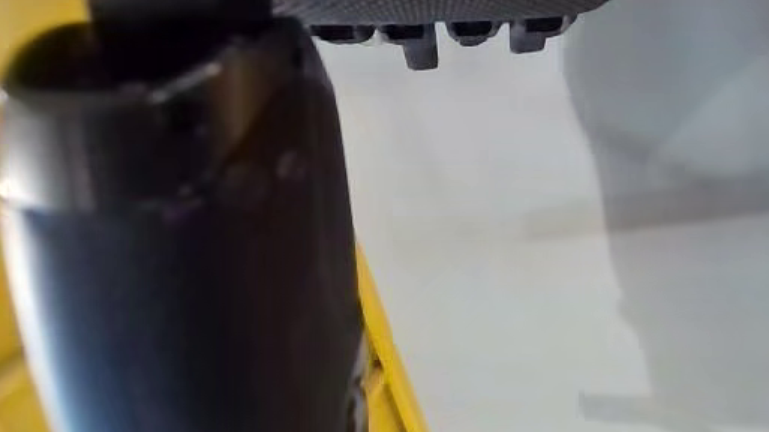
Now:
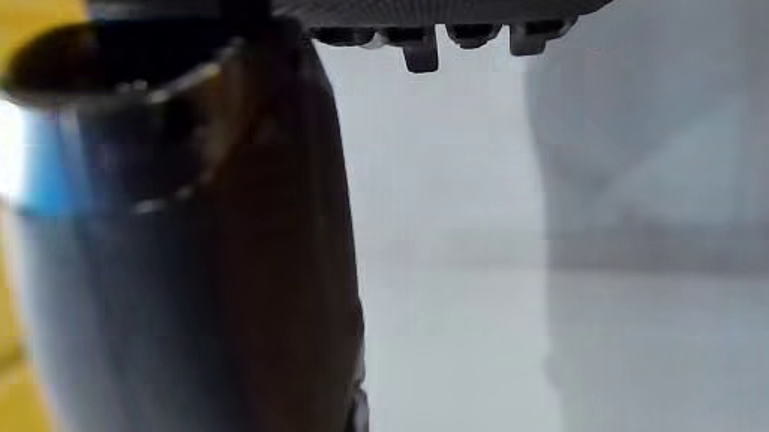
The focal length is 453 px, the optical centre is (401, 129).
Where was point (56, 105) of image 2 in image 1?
on the gripper
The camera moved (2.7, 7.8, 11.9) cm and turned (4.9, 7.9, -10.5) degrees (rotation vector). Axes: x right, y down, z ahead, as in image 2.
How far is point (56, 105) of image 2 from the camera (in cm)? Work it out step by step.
Same point in image 1: it moves with the camera, so can't triangulate
Estimated depth: about 4.5 cm
